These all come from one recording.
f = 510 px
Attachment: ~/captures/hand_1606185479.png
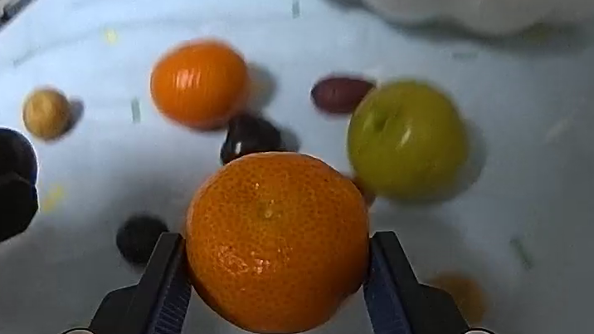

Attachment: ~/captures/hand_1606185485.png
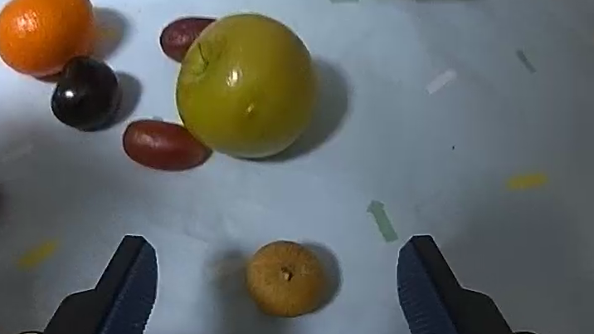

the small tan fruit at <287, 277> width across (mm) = 23
